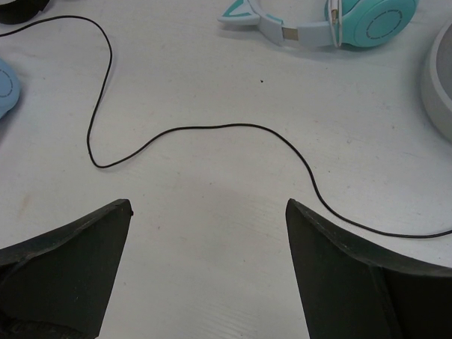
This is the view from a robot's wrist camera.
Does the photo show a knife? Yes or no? No.
